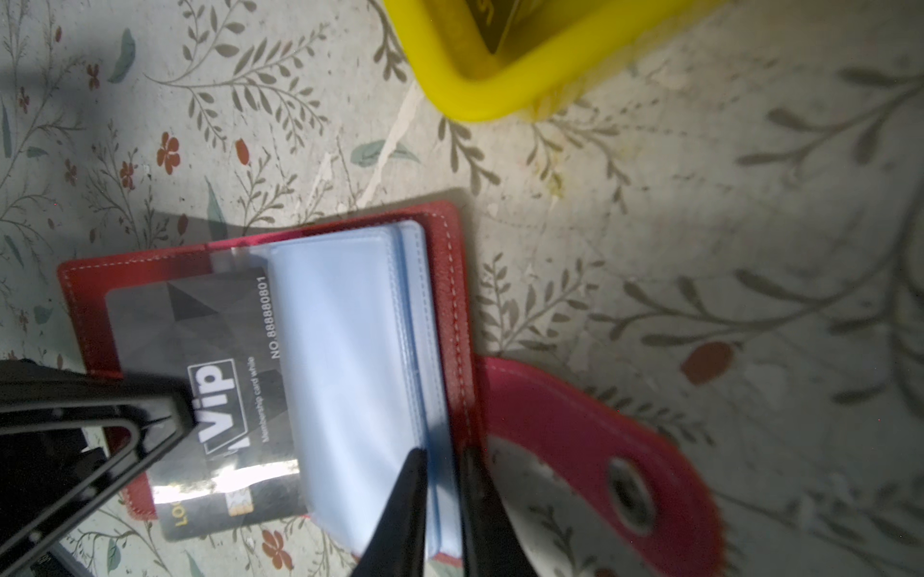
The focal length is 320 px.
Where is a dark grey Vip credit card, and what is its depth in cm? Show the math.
Position in the image: (194, 329)
Opposite edges: (184, 278), (235, 526)
Apparent span = √((235 - 184)² + (526 - 278)²) = 253 px
Real span ≈ 8.4 cm
Depth = focal length · real span / apparent span = 320 · 8.4 / 253 = 10.6 cm
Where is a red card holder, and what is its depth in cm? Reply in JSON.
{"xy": [88, 277], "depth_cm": 11.8}
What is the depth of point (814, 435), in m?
0.066
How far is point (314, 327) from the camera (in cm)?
10.1
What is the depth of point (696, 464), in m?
0.075
